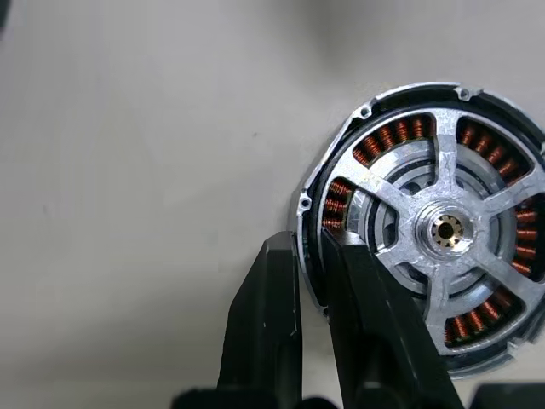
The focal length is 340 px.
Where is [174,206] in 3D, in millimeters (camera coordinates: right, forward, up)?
(-33, 116, -1)

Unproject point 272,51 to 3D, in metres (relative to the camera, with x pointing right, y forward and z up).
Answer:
(0.002, 0.117, 0.054)

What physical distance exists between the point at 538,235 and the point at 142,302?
13.3 cm

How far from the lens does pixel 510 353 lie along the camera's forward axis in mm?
102

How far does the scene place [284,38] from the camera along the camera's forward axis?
0.12 metres

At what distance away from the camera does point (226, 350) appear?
0.198 ft

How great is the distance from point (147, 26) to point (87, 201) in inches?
2.52

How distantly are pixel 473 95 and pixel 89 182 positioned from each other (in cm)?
12.7

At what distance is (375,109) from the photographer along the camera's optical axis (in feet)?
0.35

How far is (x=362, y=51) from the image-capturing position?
12.1 centimetres

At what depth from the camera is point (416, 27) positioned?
124mm

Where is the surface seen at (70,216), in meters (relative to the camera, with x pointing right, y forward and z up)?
(-0.068, 0.113, -0.004)

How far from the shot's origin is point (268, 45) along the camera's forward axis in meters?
0.12

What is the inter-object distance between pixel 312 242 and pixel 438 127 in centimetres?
5.2

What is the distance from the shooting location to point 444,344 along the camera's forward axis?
9.9 cm

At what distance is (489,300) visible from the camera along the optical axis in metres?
0.11

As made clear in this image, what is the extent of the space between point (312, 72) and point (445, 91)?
0.147ft
